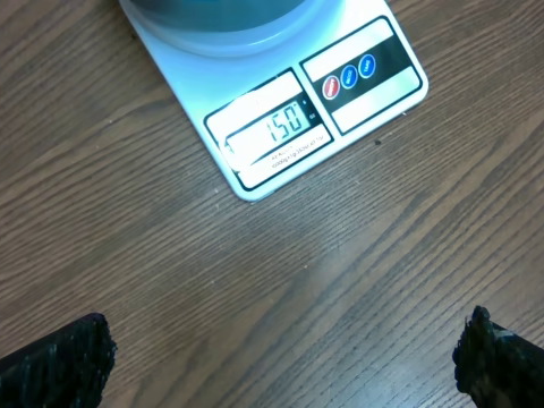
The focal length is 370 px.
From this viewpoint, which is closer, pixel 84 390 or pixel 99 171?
pixel 84 390

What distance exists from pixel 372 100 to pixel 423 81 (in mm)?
39

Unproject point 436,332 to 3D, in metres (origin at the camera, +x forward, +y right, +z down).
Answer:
(0.249, 0.115, 0.089)

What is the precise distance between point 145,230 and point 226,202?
0.058m

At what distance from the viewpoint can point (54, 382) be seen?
7.7 cm

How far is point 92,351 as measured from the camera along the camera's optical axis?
9.0cm

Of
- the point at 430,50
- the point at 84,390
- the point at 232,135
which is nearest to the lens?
the point at 84,390

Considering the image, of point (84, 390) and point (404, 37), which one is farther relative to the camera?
point (404, 37)

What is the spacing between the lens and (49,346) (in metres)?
0.076

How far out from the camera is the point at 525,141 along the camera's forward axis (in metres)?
0.257

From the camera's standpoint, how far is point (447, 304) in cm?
25.0

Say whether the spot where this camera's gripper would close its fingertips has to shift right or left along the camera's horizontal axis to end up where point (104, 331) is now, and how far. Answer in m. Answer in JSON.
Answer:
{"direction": "left", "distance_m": 0.047}

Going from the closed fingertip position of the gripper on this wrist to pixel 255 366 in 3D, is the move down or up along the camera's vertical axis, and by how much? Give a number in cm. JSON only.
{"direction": "down", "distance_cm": 7.6}

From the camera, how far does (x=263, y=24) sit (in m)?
0.209

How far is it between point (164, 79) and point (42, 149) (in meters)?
0.099

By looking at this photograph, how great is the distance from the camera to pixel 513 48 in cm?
26.1

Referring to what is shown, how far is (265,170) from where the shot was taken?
24.2 cm

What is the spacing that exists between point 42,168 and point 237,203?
135mm

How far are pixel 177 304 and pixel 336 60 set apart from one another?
0.194 meters

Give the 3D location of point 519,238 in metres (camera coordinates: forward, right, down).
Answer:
(0.252, 0.178, 0.025)

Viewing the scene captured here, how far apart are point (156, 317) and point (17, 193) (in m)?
0.127

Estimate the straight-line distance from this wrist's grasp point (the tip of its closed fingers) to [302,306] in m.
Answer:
0.161

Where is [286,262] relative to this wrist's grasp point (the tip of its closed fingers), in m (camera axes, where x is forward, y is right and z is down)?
(0.158, 0.005, 0.006)

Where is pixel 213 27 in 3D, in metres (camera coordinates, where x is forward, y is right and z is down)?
(0.200, -0.031, -0.095)

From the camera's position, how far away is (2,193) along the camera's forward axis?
0.258 m

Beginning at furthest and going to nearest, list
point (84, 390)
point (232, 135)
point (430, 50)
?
point (430, 50), point (232, 135), point (84, 390)

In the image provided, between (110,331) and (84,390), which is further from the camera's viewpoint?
(110,331)
